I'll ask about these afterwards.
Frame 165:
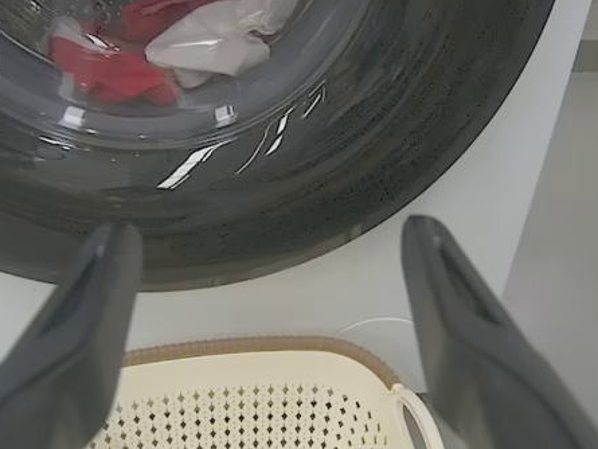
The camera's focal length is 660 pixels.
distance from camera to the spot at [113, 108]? The spot at [113, 108] has a depth from the camera of 45.2 cm.
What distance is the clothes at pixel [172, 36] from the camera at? From the look of it, the clothes at pixel [172, 36] are 46.9 cm from the camera.
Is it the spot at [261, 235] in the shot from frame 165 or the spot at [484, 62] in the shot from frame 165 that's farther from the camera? Checking the spot at [261, 235] in the shot from frame 165 against the spot at [484, 62] in the shot from frame 165, the farther from the camera turns out to be the spot at [261, 235] in the shot from frame 165.
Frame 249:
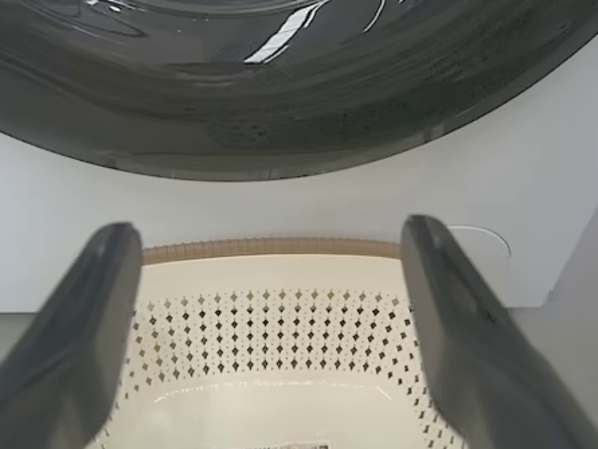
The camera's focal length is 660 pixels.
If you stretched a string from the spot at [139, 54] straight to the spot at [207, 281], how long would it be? The distance of the spot at [139, 54] from the spot at [207, 281] is about 19.7 cm.
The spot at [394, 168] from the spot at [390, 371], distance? From the spot at [394, 168] to the spot at [390, 371] it is 18.2 cm.
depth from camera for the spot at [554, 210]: The scene depth at the spot at [554, 210] is 49.2 cm.
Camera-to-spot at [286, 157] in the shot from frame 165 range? In camera coordinates, the spot at [286, 157] in the shot from frame 165 has a depth of 40.8 cm.
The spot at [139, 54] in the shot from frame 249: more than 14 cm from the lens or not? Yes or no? yes
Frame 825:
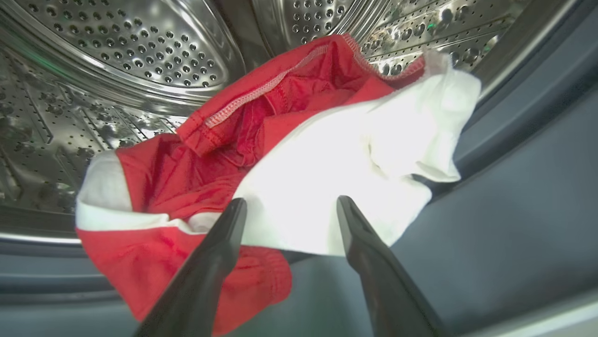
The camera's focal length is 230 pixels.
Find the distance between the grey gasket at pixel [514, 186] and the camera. The distance from the camera to the grey gasket at pixel [514, 186] is 22.2 cm.
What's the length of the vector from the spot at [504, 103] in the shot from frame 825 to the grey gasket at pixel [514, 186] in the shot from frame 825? The vector from the spot at [504, 103] in the shot from frame 825 to the grey gasket at pixel [514, 186] in the shot from frame 825 has a length of 8.6 cm.
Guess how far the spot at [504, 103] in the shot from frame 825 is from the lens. The spot at [504, 103] in the shot from frame 825 lies at roughly 22.8 cm from the camera.
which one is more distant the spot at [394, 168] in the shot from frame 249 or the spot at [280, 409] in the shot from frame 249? Between the spot at [394, 168] in the shot from frame 249 and the spot at [280, 409] in the shot from frame 249, the one lying at greater depth is the spot at [280, 409] in the shot from frame 249.
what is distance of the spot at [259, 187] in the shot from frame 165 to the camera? The distance between the lens and the spot at [259, 187] in the shot from frame 165 is 41.4 cm.
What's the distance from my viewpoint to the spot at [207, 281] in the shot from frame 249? The spot at [207, 281] in the shot from frame 249 has a depth from the camera of 48.6 cm.
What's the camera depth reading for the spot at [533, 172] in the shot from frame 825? The distance between the lens and the spot at [533, 172] in the shot from frame 825 is 21.1 cm.
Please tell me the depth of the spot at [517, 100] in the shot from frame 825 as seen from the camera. The distance between the lens and the spot at [517, 100] in the shot from frame 825 is 21.8 cm.
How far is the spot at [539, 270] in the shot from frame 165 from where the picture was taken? From the lens, the spot at [539, 270] in the shot from frame 165 is about 80.8 cm away.
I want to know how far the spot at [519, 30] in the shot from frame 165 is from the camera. The distance from the camera to the spot at [519, 30] in the shot from frame 165 is 35.3 cm.
